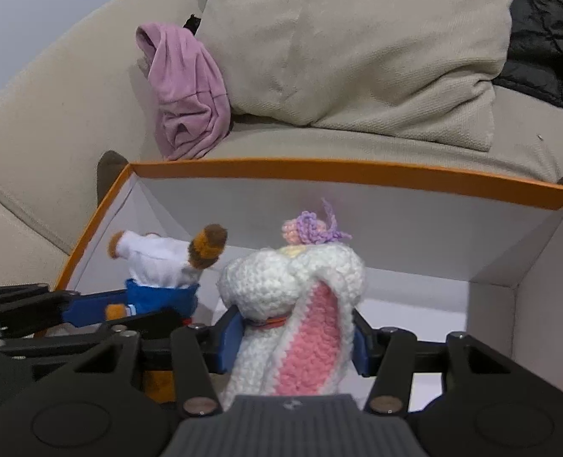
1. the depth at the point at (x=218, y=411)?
5 centimetres
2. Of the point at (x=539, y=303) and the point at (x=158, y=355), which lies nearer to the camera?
the point at (x=158, y=355)
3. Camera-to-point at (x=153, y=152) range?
42 centimetres
